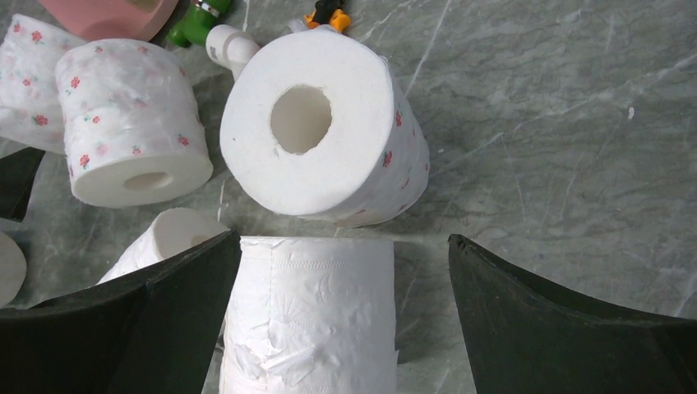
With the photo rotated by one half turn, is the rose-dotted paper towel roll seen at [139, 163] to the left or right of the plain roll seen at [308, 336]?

right

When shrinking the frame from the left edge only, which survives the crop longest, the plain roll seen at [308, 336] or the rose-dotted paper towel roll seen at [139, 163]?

the plain roll

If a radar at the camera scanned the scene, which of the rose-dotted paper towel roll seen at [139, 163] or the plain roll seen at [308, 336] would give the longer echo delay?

the rose-dotted paper towel roll

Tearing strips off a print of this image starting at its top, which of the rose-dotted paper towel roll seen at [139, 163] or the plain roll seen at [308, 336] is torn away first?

the rose-dotted paper towel roll

